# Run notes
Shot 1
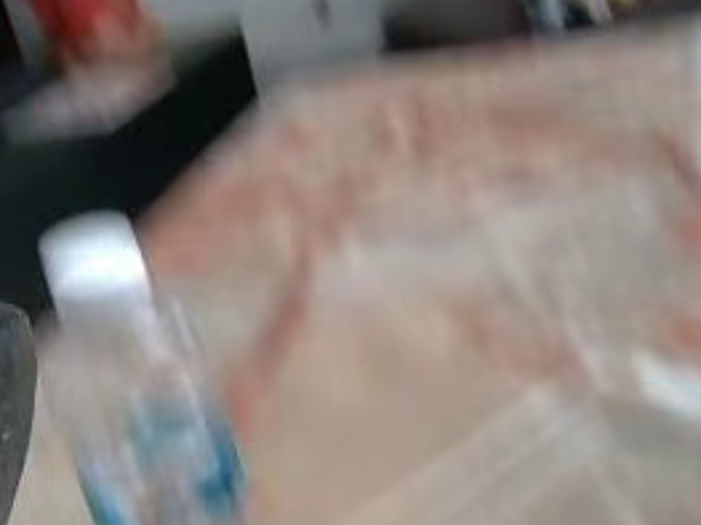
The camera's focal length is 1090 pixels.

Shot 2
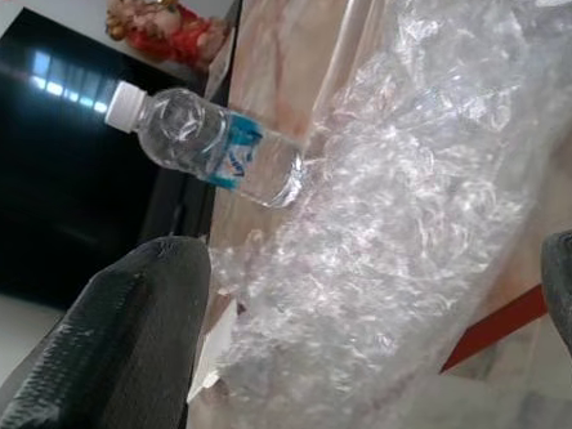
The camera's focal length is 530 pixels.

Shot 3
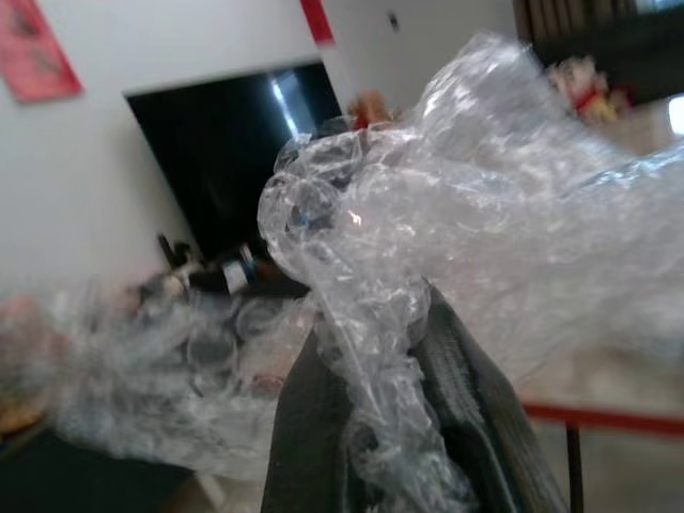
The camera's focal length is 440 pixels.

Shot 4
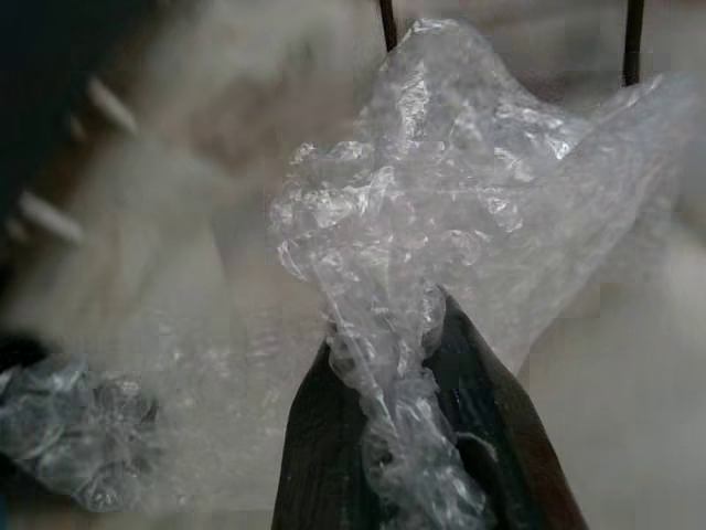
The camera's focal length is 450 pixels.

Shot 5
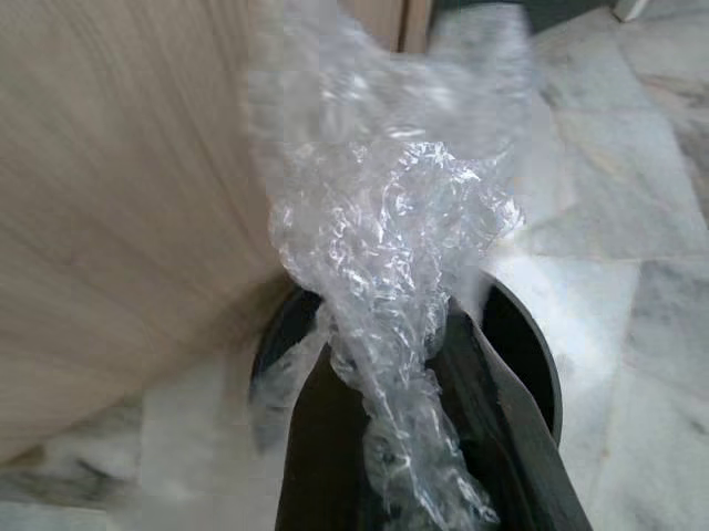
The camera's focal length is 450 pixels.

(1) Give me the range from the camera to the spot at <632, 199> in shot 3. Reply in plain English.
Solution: Around 4.3 in.
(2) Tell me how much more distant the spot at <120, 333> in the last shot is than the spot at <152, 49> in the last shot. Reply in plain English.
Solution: About 9.7 in.
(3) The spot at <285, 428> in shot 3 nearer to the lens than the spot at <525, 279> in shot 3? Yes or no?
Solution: Yes
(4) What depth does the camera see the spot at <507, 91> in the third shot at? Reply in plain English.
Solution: That's 4.6 in.
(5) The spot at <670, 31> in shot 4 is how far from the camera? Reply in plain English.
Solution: About 35.9 in from the camera.
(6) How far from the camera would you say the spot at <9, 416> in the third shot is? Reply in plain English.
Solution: Somewhere near 30.4 in.
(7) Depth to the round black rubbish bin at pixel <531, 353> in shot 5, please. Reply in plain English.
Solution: Its depth is about 16.7 in.
